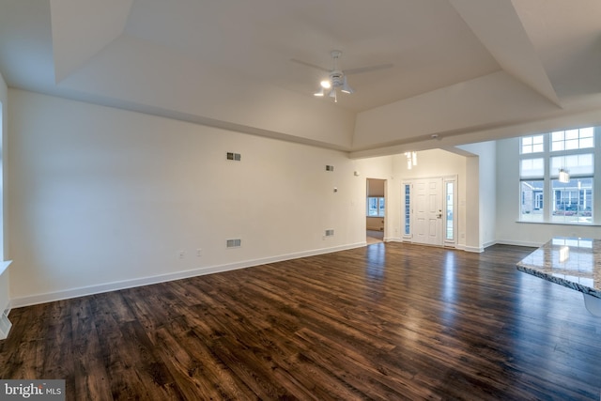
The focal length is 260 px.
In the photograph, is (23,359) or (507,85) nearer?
(23,359)

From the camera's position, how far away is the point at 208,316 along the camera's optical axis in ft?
10.5

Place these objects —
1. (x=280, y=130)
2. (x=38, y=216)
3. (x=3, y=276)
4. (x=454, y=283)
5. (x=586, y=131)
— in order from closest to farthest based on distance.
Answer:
1. (x=3, y=276)
2. (x=38, y=216)
3. (x=454, y=283)
4. (x=280, y=130)
5. (x=586, y=131)

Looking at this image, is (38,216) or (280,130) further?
(280,130)

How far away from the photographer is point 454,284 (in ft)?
14.7

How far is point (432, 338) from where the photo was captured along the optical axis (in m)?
2.68

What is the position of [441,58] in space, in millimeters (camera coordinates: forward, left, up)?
(3865, -2067, 2074)

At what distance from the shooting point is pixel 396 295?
3.94 metres

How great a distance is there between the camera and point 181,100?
4211 mm

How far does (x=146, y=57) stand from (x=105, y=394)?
3.89m

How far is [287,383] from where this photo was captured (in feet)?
6.63

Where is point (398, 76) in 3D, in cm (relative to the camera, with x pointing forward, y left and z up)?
(442, -164, 207)

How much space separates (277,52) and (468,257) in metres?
6.42

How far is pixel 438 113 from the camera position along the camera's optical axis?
5047mm

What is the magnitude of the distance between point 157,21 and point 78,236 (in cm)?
314

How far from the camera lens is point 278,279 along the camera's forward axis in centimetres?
475

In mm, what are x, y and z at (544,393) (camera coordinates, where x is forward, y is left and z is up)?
(1910, -1761, -1391)

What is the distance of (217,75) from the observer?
4.25 metres

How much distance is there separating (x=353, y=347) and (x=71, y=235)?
4099mm

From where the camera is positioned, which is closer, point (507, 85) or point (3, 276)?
point (3, 276)

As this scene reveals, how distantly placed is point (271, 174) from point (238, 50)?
2.76 metres

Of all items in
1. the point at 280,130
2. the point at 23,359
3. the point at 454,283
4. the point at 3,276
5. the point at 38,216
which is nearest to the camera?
the point at 23,359

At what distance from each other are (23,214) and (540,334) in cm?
632
